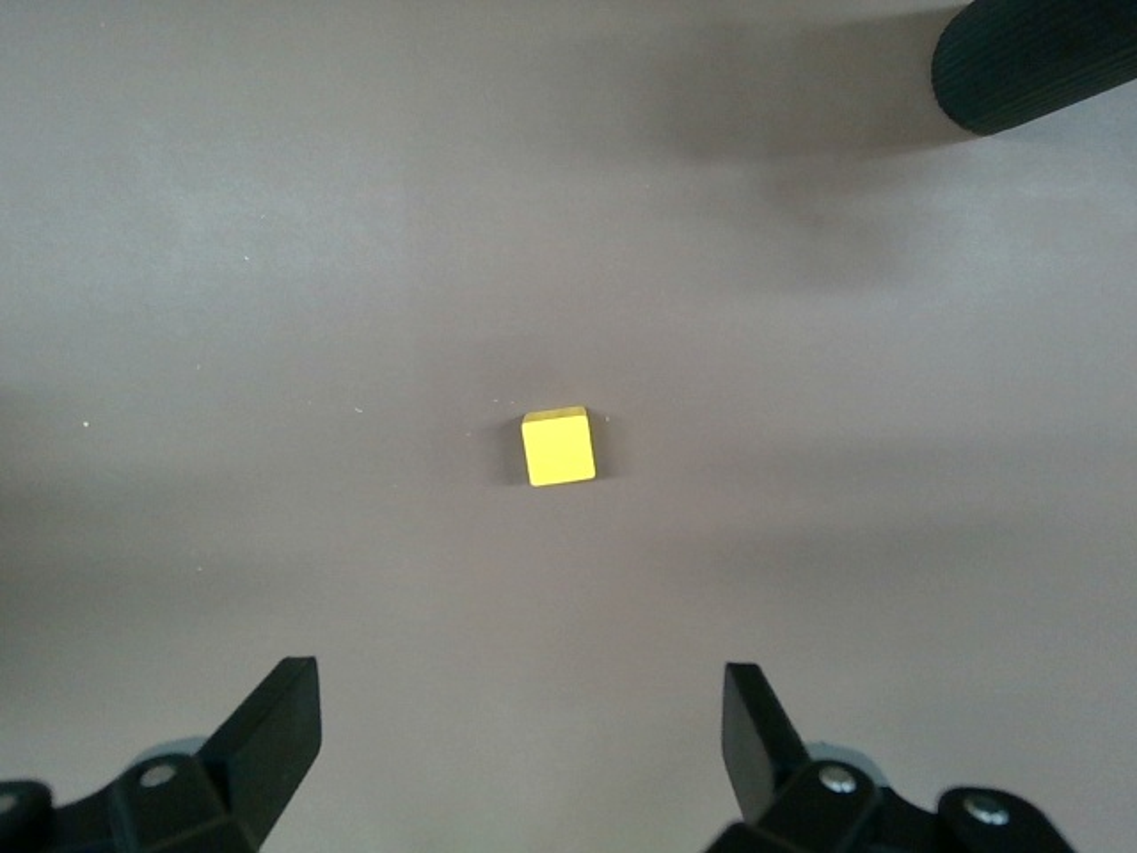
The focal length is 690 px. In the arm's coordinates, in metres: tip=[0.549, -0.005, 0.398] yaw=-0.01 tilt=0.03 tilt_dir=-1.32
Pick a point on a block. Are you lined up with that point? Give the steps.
Block: at (556, 445)
Spot straight below the gripper: (550, 441)
Gap right in the picture ≈ 0.005 m
Gap up in the picture ≈ -0.003 m
Picture right, in the arm's axes = (cos(yaw), sin(yaw)) = (cos(-0.01), sin(-0.01)) = (1.000, -0.010)
Picture up, in the arm's axes = (-sin(yaw), cos(yaw)) = (0.010, 1.000)
Move = gap right * picture right + gap up * picture up = 0.005 * (1.000, -0.010) + (-0.003) * (0.010, 1.000) = (0.005, -0.003) m
Goal = tip + move = (0.549, -0.005) + (0.005, -0.003) = (0.554, -0.008) m
Length of the move = sqrt(0.005^2 + (-0.003)^2) = 0.006 m
Lined up (within 0.02 m)? 0.006 < 0.02, so yes
